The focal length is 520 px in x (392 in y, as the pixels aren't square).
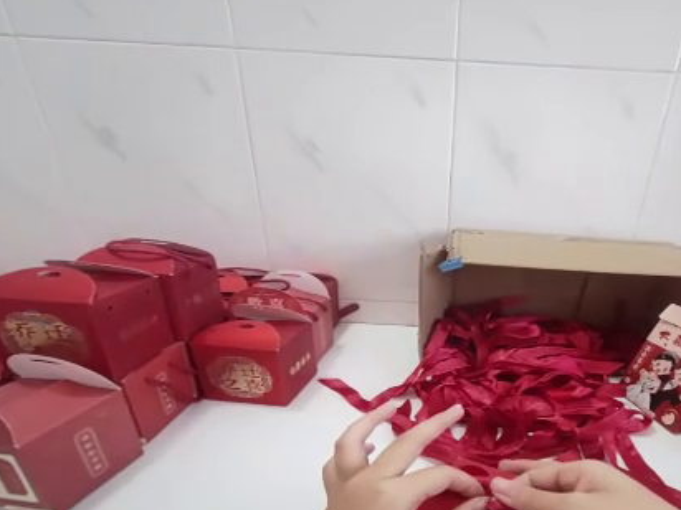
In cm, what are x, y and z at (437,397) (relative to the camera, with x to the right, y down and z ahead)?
(9.6, 19.4, 51.2)

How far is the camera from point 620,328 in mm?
673

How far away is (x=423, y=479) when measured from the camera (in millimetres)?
249

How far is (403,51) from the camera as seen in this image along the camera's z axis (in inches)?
26.38

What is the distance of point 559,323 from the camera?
0.615 metres

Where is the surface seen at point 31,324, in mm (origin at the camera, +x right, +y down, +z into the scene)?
(-230, 78, 474)

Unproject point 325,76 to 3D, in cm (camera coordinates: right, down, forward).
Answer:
(-0.6, -27.0, 70.8)

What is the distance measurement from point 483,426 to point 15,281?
0.420m

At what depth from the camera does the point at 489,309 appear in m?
0.710

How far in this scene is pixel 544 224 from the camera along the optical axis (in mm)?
689

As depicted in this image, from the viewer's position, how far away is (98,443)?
1.461 feet

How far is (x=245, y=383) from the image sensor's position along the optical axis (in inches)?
22.31

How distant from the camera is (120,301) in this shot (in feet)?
1.598
